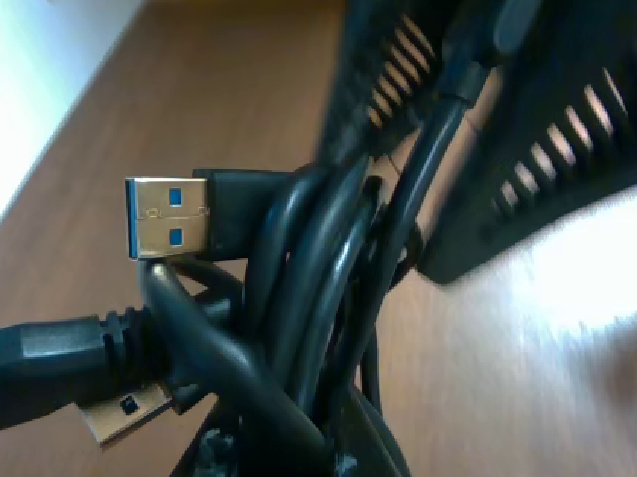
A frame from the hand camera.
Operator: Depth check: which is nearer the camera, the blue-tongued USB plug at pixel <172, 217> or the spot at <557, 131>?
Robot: blue-tongued USB plug at pixel <172, 217>
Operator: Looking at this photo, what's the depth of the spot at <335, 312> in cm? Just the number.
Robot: 8.8
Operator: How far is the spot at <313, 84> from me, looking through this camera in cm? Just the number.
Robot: 67.7
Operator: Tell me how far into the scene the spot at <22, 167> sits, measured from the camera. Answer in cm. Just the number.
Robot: 63.0
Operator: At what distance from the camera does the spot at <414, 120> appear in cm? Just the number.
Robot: 15.8
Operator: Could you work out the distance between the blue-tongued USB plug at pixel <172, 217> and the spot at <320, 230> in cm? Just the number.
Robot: 2.6
